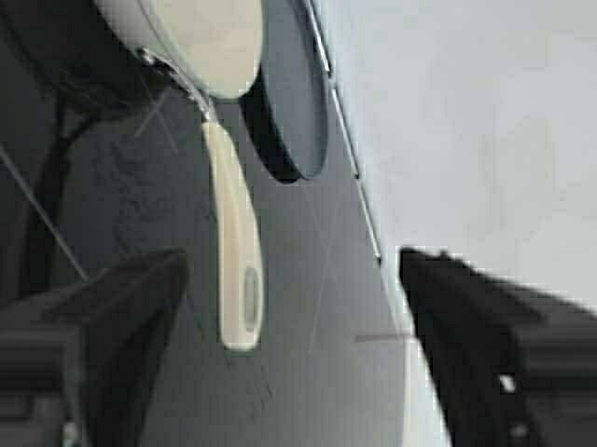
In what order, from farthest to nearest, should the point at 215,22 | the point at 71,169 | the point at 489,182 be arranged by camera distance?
the point at 489,182, the point at 215,22, the point at 71,169

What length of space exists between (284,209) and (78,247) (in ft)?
0.849

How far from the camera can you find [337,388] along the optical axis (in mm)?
562

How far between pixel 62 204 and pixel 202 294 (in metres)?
0.112

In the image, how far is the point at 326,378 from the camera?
1.747 feet

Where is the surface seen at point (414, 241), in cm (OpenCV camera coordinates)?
(16.0, 0.0, 87.3)

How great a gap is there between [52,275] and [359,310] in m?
0.510

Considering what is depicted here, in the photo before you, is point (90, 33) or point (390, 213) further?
point (390, 213)

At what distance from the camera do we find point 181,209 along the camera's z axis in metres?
0.325

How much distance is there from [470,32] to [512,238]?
280 millimetres

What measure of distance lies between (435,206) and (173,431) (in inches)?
24.32

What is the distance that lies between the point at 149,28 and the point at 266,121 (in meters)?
0.213

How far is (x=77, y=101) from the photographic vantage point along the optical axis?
0.838 ft

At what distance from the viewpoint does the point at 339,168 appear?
0.707 meters

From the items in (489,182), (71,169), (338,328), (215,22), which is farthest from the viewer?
(489,182)

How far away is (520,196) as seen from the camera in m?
0.809

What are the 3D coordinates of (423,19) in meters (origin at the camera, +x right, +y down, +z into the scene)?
(0.148, -0.271, 0.752)

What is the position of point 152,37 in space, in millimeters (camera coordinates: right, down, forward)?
(-66, -90, 274)

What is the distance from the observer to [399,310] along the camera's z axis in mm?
957

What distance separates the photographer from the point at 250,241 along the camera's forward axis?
255 millimetres

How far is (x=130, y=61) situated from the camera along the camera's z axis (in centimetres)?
29.9

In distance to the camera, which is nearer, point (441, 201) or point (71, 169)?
point (71, 169)
